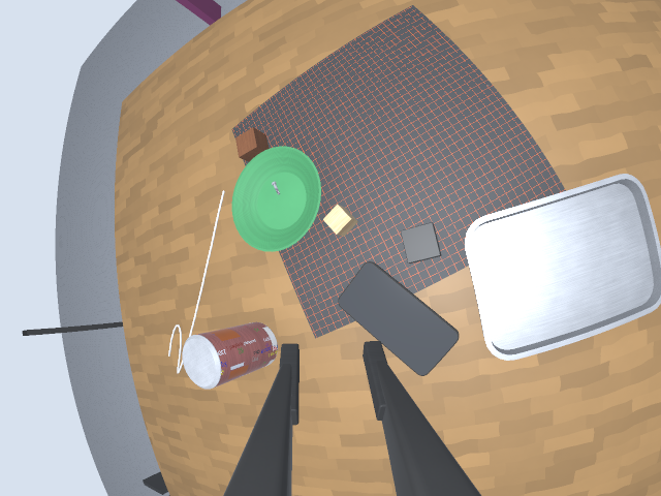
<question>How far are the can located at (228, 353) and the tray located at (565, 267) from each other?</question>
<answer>0.386m</answer>
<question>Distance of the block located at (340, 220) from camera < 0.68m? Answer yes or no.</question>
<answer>yes</answer>
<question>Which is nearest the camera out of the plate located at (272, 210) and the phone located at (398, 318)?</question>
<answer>the phone</answer>
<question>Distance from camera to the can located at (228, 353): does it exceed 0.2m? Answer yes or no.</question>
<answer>yes</answer>
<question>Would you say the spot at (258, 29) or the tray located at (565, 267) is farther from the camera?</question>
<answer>the spot at (258, 29)</answer>
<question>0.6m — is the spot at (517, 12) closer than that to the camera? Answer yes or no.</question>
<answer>yes</answer>
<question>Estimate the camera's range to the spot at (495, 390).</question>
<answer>0.296m</answer>
